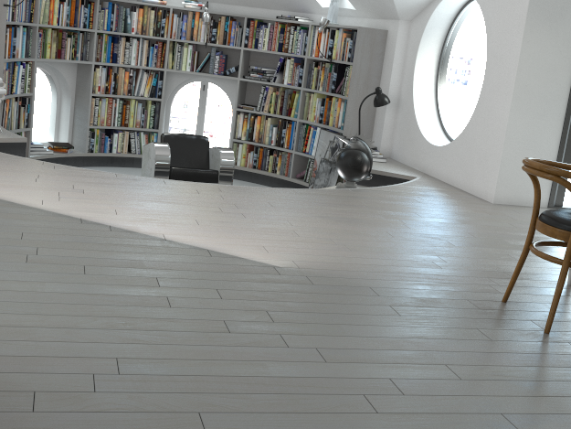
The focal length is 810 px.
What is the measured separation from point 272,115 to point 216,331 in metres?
7.07

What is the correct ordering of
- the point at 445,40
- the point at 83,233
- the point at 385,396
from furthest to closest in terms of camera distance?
1. the point at 445,40
2. the point at 83,233
3. the point at 385,396

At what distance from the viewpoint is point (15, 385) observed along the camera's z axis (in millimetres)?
2457

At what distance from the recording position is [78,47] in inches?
374

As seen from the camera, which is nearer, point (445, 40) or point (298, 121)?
point (445, 40)

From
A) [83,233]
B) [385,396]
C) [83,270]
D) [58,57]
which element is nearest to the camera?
[385,396]

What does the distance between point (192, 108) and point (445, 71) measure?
15217mm

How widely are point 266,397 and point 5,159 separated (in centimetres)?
406

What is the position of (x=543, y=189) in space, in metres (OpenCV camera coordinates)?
(2.18, -0.21, 6.92)

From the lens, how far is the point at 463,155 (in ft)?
24.1

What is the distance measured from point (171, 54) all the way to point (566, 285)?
267 inches

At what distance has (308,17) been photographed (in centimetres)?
997

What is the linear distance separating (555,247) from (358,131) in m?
3.43

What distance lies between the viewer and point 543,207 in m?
6.96

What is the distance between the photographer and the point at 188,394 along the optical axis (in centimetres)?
256

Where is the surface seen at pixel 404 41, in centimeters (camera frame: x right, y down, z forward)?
(127, -185, 866)

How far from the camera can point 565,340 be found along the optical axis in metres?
3.57

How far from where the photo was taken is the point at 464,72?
3234 centimetres

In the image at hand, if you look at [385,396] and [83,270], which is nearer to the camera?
[385,396]

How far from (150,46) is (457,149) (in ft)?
14.5

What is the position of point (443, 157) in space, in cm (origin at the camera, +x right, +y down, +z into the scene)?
(150, -54, 772)

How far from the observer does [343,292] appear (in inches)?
151

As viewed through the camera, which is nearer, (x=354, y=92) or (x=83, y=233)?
(x=83, y=233)
